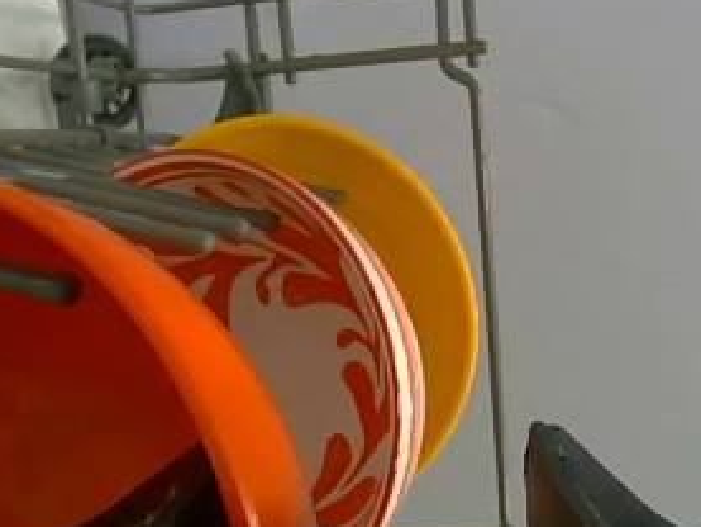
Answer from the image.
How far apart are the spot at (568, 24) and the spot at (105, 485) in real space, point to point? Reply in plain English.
distance from the spot at (568, 24) to the spot at (105, 485) is roughly 32.2 cm
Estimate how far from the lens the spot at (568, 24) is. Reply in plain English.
The z-distance from the camera to the spot at (568, 24) is 42.7 cm.
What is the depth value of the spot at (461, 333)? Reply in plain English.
From the lens, the spot at (461, 333) is about 29.2 cm away.
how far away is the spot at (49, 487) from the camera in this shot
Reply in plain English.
The depth of the spot at (49, 487) is 17.2 cm.
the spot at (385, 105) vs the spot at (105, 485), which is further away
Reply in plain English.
Between the spot at (385, 105) and the spot at (105, 485), the object deeper in the scene is the spot at (385, 105).
